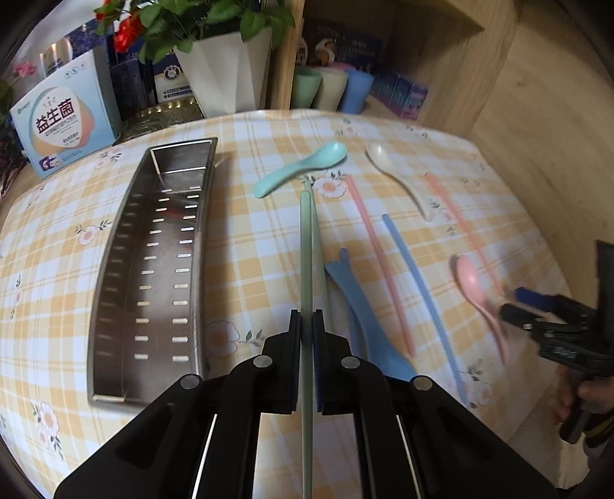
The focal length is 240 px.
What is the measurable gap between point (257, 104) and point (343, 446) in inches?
19.26

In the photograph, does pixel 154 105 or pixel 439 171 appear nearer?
pixel 439 171

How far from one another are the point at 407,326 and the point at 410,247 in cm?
9.2

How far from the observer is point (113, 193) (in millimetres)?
230

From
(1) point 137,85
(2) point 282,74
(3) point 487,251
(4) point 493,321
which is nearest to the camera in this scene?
(4) point 493,321

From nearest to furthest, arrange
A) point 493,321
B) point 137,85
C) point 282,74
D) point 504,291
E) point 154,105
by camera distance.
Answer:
point 493,321 < point 504,291 < point 282,74 < point 137,85 < point 154,105

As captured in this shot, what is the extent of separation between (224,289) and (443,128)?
618 millimetres

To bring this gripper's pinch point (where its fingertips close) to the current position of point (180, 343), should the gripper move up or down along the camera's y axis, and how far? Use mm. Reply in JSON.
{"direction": "down", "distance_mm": 35}

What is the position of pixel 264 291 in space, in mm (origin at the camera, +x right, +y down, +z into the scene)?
(-34, 31, 195)

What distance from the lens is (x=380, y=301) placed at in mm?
205

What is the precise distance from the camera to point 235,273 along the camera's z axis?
20.0 centimetres

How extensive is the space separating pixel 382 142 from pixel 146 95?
57.1 cm

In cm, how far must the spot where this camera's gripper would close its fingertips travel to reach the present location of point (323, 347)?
4.6

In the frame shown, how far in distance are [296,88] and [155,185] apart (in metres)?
0.290

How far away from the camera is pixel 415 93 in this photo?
1.514ft

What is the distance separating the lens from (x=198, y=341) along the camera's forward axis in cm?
12.8

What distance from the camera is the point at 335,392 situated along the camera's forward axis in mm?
64

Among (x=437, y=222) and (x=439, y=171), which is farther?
(x=439, y=171)

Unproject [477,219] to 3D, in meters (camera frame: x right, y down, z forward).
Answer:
(0.277, -0.058, 0.304)

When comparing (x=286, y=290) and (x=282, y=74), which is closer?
(x=286, y=290)

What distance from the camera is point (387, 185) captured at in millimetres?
300

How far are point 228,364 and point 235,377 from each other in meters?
0.110

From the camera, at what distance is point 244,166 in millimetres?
279

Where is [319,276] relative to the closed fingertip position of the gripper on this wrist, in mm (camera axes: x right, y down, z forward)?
(12, -15, 79)

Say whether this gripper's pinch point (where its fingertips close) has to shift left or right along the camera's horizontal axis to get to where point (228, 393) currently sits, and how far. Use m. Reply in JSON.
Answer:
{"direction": "left", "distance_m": 0.022}

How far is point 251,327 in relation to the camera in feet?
0.579

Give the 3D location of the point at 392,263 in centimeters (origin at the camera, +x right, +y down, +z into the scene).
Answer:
(8.9, 0.8, 23.0)
